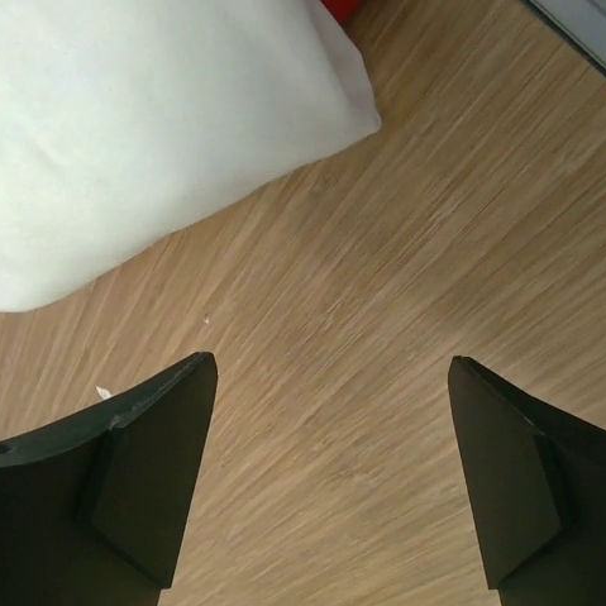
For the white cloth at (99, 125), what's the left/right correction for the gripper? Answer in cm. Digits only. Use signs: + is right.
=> -6.6
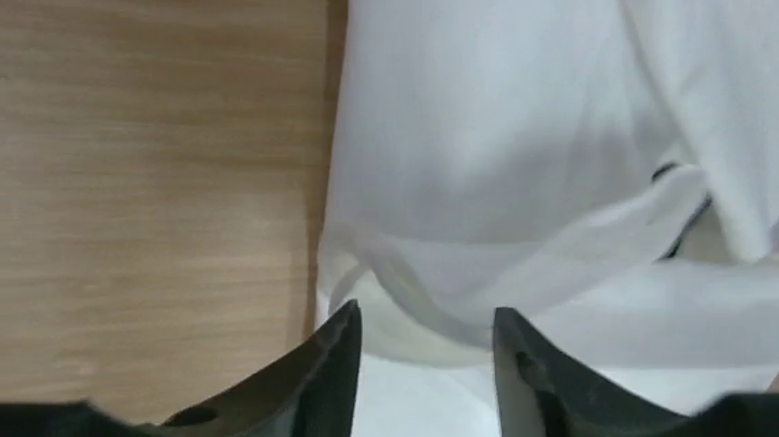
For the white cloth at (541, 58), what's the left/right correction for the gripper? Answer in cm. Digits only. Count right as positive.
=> 3.4
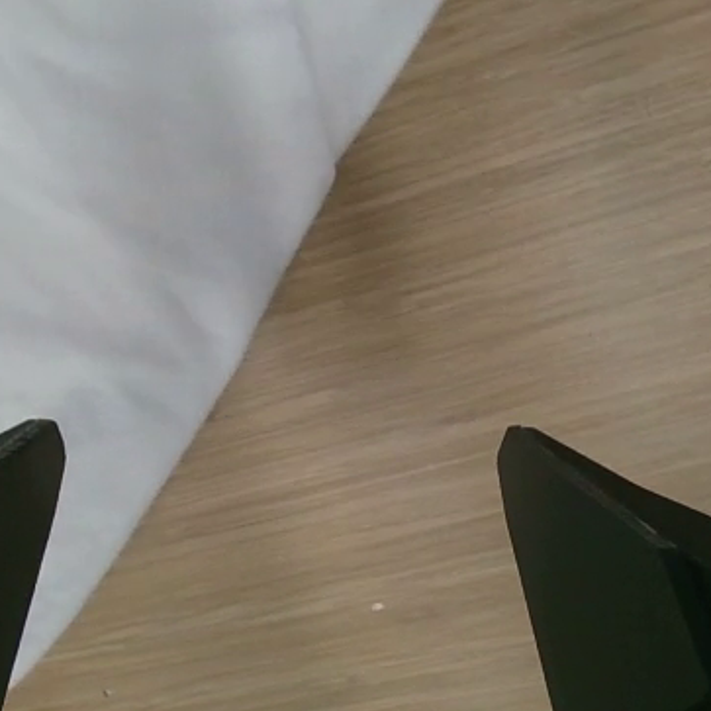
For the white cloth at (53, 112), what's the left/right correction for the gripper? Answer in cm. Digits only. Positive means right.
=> -7.1
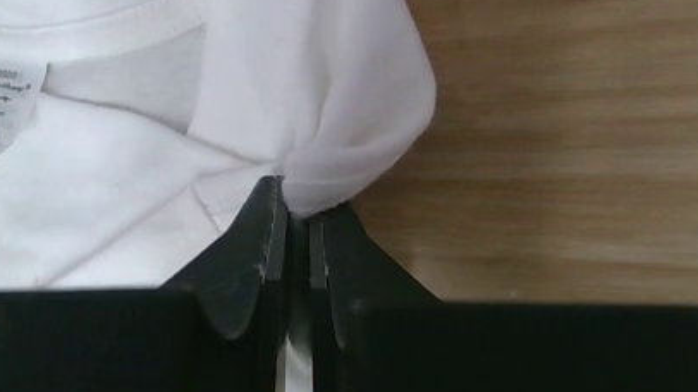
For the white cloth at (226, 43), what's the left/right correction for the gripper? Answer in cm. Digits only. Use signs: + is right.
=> -1.7
